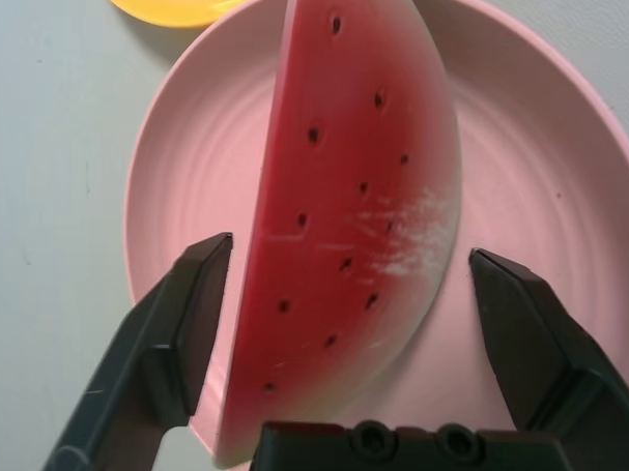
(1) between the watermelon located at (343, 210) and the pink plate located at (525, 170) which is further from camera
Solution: The pink plate.
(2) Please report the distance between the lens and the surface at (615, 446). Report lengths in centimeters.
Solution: 6.9 cm.
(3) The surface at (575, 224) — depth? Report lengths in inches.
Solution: 4.2 in.
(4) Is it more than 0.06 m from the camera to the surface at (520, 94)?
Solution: Yes.
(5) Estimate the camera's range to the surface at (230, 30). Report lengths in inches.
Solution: 5.7 in.
